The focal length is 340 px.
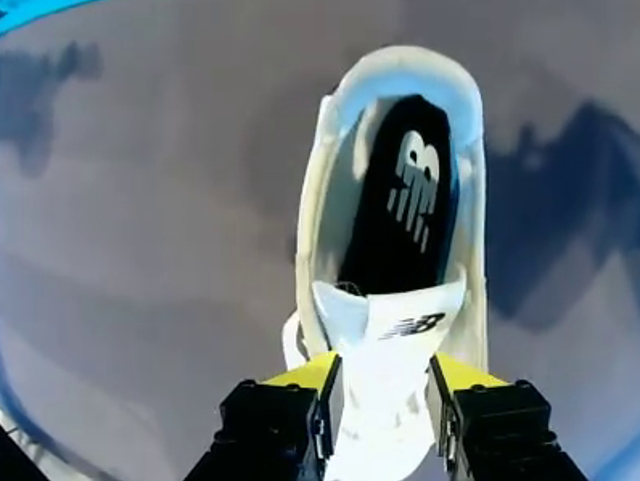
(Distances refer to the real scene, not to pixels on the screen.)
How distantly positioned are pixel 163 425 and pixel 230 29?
1.168 ft

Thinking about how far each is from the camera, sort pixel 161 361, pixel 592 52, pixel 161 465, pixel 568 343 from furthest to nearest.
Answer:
pixel 161 465 → pixel 161 361 → pixel 568 343 → pixel 592 52

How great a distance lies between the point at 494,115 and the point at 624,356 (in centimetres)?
27.1

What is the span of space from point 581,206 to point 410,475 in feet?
0.95

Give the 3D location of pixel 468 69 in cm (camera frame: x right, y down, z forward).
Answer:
(9.2, -11.2, 18.4)

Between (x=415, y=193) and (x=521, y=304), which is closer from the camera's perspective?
(x=415, y=193)

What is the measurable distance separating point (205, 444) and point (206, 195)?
0.24 m

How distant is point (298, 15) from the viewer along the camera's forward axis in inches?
7.45

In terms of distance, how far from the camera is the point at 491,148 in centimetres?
19.4

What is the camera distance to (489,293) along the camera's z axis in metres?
0.22

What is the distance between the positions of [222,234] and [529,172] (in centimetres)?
21.6

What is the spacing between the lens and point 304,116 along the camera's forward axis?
8.06 inches

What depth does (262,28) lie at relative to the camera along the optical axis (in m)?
0.19

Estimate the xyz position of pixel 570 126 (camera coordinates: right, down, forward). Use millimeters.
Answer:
(173, -82, 181)

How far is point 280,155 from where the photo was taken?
0.696 feet

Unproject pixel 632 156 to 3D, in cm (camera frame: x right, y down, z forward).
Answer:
(24.4, -6.7, 17.6)

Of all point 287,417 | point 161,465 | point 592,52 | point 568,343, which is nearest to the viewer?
point 287,417

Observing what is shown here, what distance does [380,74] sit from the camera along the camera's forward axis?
0.09m

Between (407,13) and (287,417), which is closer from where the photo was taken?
(287,417)

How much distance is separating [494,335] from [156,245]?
265 mm

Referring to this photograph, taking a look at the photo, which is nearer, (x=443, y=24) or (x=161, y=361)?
(x=443, y=24)

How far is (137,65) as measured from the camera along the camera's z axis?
0.21 m

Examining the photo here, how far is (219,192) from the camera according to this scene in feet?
0.73
